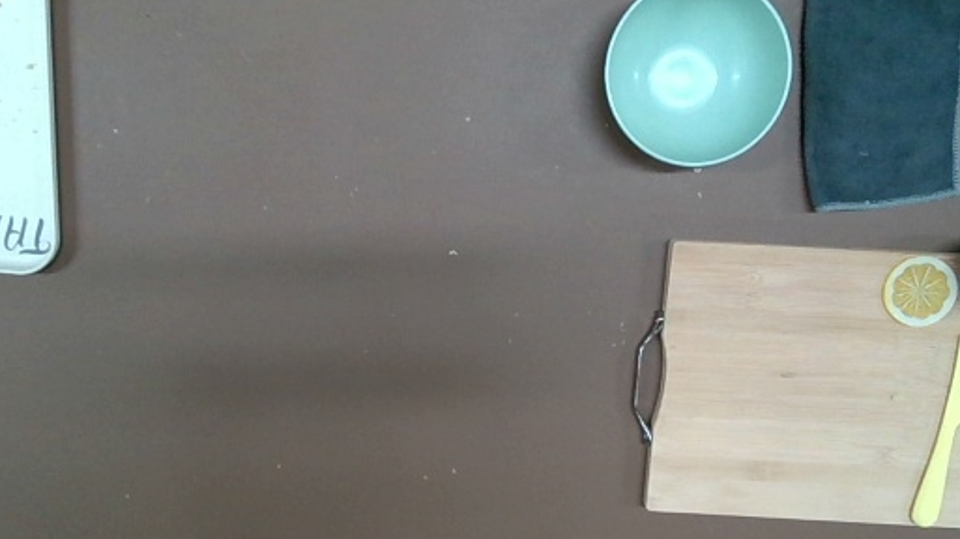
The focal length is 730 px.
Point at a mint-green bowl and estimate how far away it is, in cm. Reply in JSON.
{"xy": [697, 68], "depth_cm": 55.6}
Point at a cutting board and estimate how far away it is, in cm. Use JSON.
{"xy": [801, 401], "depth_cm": 60.9}
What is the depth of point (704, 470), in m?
0.625
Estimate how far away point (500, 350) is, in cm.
61.4
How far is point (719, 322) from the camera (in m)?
0.597
